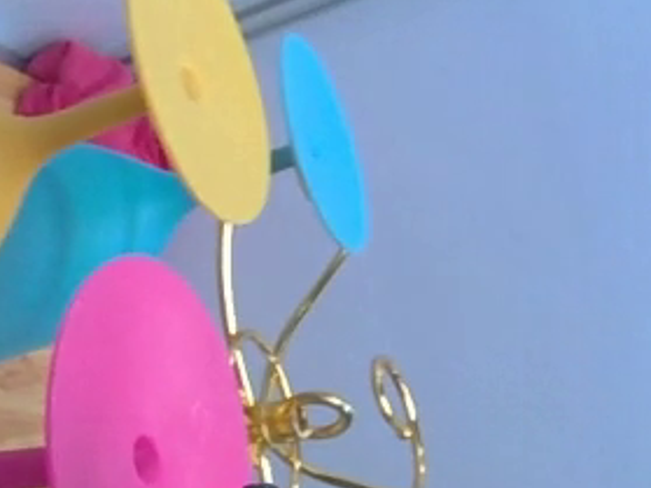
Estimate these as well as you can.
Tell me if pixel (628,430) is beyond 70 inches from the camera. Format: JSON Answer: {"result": false}
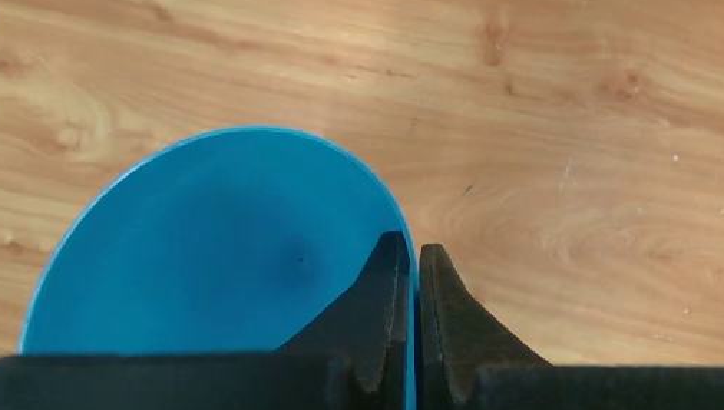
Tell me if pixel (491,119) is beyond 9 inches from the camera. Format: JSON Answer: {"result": true}
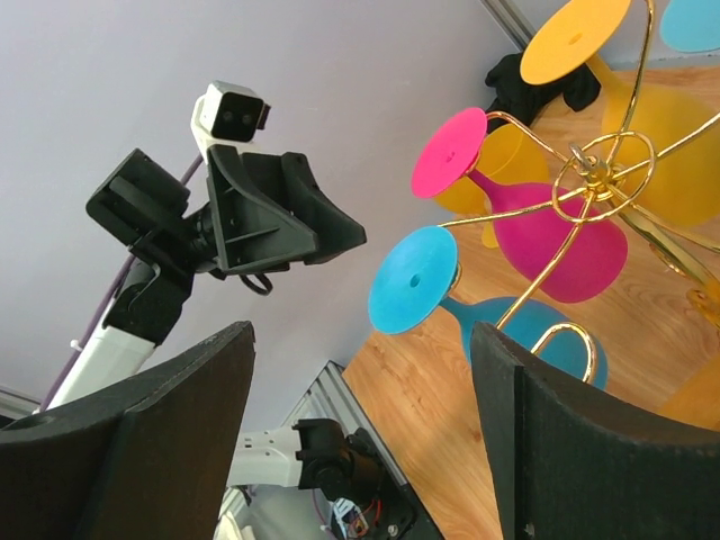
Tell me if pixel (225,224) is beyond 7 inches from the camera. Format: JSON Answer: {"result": true}
